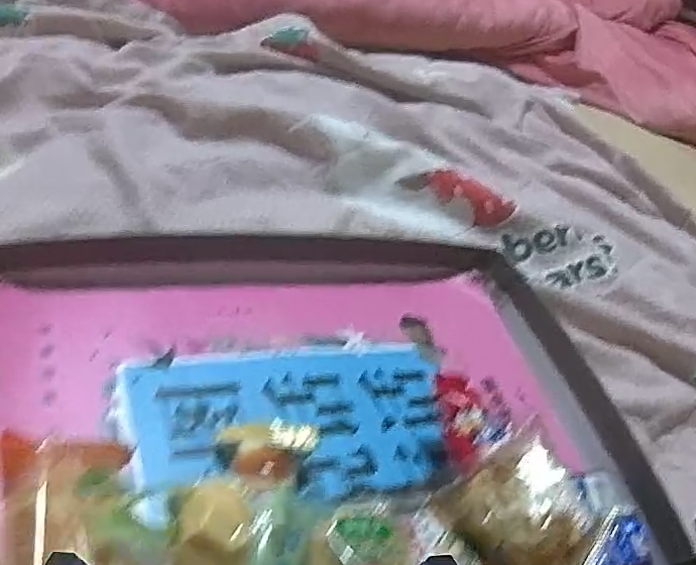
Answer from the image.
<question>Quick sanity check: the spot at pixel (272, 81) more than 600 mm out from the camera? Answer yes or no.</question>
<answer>no</answer>
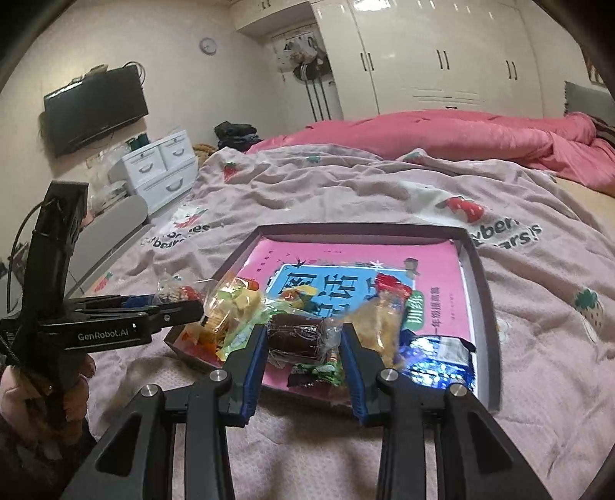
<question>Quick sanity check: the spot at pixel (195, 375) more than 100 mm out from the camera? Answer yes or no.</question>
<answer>yes</answer>
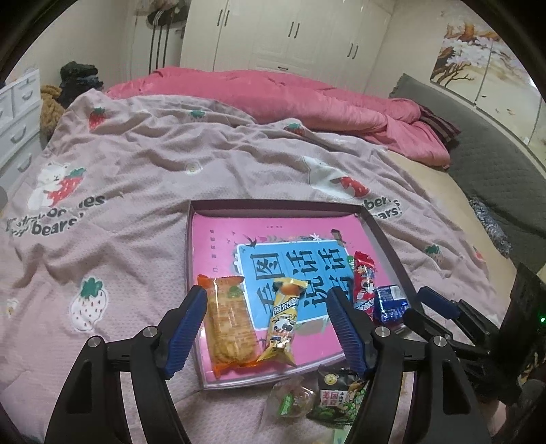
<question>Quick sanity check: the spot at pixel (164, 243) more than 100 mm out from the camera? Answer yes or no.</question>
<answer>yes</answer>
